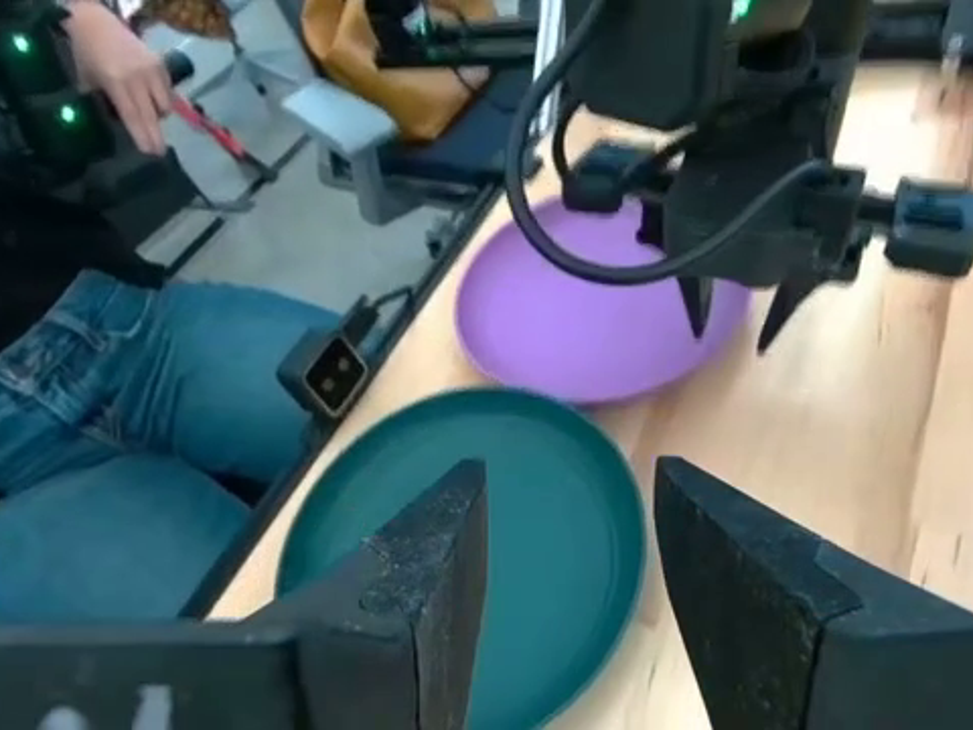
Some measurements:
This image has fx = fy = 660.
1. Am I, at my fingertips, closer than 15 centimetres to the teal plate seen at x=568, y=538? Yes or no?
no
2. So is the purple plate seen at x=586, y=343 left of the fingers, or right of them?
right
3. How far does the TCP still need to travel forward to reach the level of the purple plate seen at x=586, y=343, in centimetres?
approximately 31.2 centimetres
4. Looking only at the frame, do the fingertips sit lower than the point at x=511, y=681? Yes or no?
no
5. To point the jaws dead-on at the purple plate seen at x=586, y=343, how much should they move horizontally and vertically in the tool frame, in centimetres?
3.4 centimetres to the right, 7.9 centimetres down
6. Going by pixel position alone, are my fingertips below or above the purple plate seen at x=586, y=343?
below
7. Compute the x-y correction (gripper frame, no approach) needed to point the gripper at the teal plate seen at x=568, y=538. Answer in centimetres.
1.6 centimetres to the right, 14.7 centimetres down
